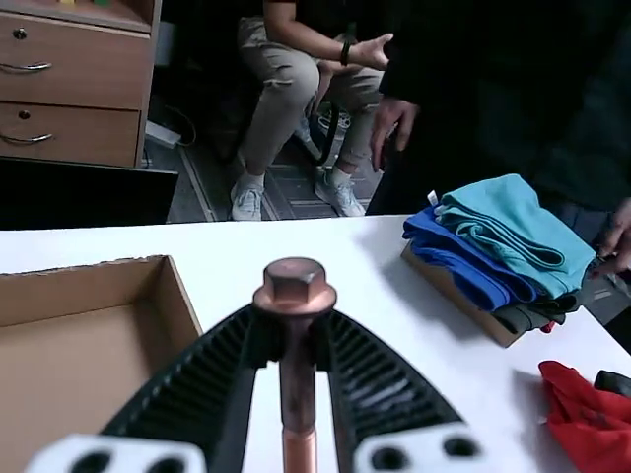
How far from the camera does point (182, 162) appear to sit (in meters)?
1.439

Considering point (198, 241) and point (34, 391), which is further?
point (198, 241)

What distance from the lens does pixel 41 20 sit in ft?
2.609

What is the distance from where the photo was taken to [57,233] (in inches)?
14.03

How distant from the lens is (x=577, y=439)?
0.352 metres

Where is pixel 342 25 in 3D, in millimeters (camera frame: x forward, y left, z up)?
(1379, -105, 632)

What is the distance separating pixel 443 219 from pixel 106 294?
0.317 m

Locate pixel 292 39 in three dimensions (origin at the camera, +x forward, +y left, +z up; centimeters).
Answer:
(117.8, 4.2, 50.1)

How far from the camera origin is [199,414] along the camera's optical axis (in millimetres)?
85

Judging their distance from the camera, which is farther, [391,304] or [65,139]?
[65,139]

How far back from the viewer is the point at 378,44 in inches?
48.13

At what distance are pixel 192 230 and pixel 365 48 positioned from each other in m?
0.985

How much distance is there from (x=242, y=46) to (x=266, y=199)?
18.80 inches

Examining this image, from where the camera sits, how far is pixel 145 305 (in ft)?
1.101

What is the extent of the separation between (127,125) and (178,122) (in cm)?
58.1

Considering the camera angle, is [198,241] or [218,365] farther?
[198,241]

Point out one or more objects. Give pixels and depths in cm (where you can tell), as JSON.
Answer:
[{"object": "table", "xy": [394, 297], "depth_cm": 44.2}, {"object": "bolt", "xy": [294, 286]}]

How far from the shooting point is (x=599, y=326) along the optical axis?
53.2cm
